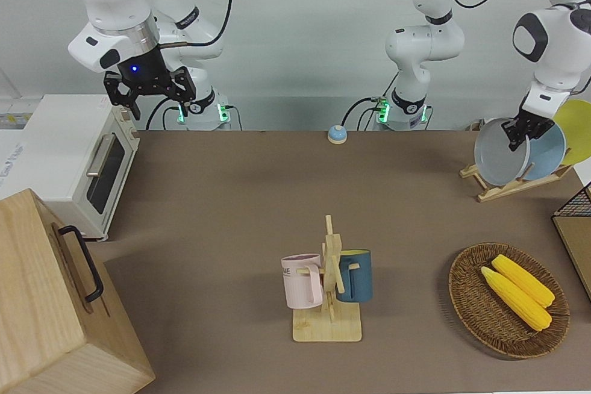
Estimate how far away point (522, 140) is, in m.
0.960
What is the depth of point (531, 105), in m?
0.795
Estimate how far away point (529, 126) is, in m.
0.897
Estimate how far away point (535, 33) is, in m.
0.766
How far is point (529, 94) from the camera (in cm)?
80.5
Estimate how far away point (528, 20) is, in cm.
78.3
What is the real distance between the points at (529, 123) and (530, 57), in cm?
17.3
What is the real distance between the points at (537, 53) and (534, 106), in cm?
10.9
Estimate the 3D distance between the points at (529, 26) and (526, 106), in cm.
16.5
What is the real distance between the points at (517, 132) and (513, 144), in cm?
3.9
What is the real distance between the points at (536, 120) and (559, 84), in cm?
10.6
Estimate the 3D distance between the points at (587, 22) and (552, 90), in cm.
13.8
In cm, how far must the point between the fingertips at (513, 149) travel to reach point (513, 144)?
3.3
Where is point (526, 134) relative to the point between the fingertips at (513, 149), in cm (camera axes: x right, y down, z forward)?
0.4, -3.0, -5.4
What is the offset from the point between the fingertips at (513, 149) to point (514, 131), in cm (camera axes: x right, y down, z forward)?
-2.2, -3.9, -4.6
